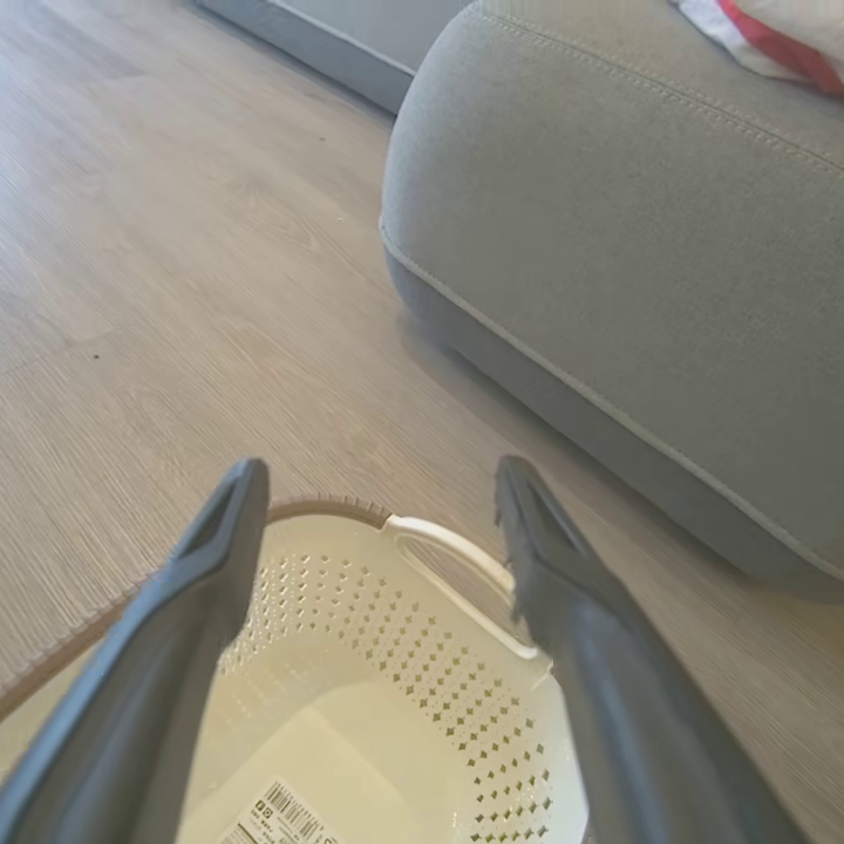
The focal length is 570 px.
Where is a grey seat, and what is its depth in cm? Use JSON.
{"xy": [802, 294], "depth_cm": 35.1}
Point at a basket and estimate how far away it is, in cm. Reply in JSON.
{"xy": [385, 728], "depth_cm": 38.3}
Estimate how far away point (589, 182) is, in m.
0.41
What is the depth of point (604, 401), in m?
0.48
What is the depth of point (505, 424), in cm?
61.3
